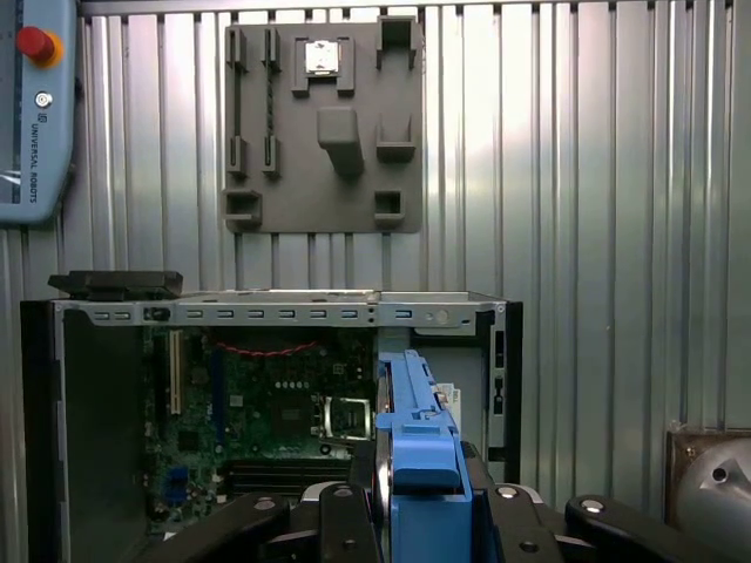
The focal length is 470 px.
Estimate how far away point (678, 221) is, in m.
0.490
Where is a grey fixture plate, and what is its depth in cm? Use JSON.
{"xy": [323, 129], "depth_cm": 34.9}
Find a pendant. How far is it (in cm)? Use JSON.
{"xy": [35, 117], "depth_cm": 46.6}
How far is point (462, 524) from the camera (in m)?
0.114
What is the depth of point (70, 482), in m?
0.347
